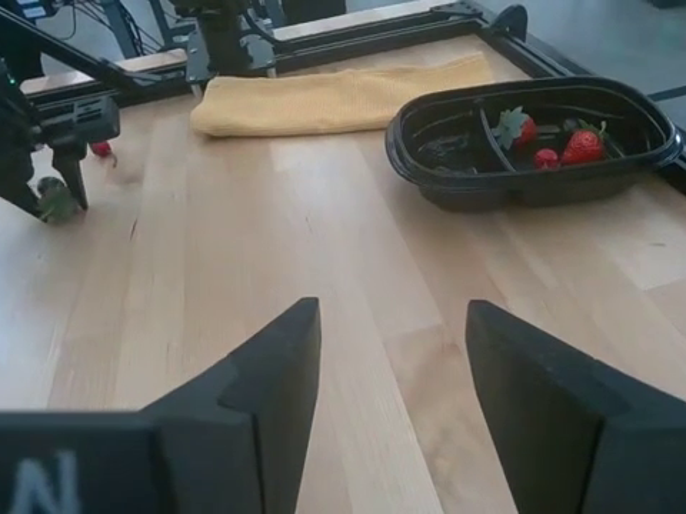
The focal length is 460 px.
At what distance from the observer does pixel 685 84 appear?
204.8 centimetres

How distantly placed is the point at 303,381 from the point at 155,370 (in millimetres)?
273

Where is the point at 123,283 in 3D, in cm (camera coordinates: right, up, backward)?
(-18.5, -2.2, -39.2)

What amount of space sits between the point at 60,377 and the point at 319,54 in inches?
20.39

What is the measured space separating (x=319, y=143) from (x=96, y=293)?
0.887 ft

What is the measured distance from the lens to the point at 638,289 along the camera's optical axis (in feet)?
1.051

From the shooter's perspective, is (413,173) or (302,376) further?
(413,173)

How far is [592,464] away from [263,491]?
45 millimetres

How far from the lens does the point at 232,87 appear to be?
585 millimetres

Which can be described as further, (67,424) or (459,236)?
(459,236)

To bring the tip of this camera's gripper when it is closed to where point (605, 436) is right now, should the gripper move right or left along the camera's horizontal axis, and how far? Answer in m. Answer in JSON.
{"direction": "right", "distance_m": 0.021}

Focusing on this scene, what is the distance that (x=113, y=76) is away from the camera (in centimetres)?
61.7

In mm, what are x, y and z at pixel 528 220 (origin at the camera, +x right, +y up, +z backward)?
(156, 31, -385)

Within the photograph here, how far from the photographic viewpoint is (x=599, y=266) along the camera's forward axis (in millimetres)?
340

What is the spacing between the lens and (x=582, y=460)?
6.2 cm

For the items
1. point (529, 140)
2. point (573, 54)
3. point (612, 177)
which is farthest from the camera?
point (573, 54)

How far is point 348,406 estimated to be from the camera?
28.5 centimetres

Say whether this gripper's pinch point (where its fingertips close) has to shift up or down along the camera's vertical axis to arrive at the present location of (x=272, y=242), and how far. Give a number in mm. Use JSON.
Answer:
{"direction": "up", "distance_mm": 31}

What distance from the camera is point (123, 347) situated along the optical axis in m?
0.342

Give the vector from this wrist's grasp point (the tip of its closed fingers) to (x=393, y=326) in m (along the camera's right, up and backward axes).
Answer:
(0.024, -0.031, -0.216)

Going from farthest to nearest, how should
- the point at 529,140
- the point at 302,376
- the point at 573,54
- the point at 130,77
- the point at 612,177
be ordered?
the point at 573,54 → the point at 130,77 → the point at 529,140 → the point at 612,177 → the point at 302,376

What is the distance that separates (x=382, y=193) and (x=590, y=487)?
0.388 m

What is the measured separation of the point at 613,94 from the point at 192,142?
452 mm

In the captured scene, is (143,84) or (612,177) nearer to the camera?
(612,177)

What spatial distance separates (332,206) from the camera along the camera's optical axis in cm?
43.2

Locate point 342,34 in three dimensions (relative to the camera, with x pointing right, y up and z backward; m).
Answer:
(-0.001, 0.330, -0.682)

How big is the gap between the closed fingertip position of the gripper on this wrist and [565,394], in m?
0.048
